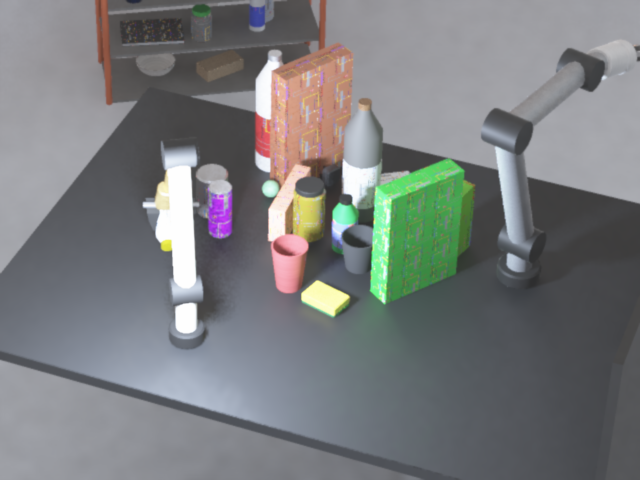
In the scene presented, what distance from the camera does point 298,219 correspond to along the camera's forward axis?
15.233 feet

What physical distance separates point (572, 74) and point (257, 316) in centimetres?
86.5

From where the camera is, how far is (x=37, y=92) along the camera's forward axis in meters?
6.406

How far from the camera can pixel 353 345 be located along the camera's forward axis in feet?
14.452

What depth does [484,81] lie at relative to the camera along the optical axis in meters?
6.514

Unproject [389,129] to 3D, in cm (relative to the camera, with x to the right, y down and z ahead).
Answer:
(21.4, -34.1, 629.4)

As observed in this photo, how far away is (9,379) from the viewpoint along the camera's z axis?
17.605 ft

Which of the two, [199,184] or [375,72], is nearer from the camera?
[199,184]

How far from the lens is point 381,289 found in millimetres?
4504

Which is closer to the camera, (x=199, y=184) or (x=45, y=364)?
(x=45, y=364)

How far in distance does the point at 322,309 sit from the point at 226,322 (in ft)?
0.699

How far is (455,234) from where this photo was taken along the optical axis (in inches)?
178.14

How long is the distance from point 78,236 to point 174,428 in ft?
2.511

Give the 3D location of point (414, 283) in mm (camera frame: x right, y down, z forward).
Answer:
(210, 97, 4535)

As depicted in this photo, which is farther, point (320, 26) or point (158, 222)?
point (320, 26)

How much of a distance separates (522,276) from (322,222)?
1.559ft

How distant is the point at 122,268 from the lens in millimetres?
4591
